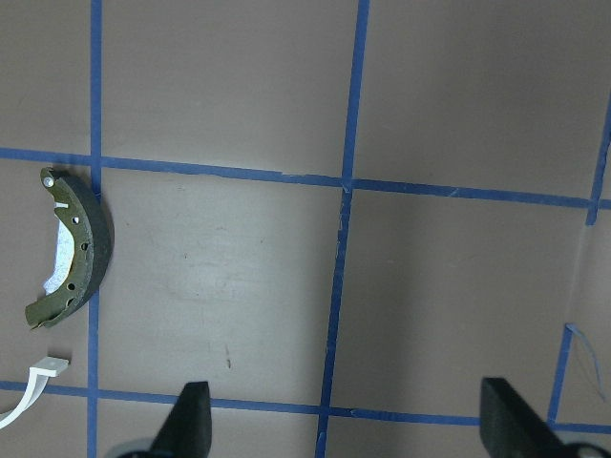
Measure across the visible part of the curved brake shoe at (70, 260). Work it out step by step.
Real span ≈ 13.2 cm
Edge pixels: (64, 318), (79, 180)
Apparent span = √((79 − 64)² + (318 − 180)²) = 139 px
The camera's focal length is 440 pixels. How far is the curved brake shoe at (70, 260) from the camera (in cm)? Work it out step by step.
Distance from the camera = focal length × real span / apparent span = 440 × 13.2 / 139 = 41.8 cm
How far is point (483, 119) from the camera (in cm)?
41.5
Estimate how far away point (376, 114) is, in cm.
41.3
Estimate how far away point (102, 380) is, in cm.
45.5
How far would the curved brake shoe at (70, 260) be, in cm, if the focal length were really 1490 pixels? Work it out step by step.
Distance from the camera = focal length × real span / apparent span = 1490 × 13.2 / 139 = 141.5 cm
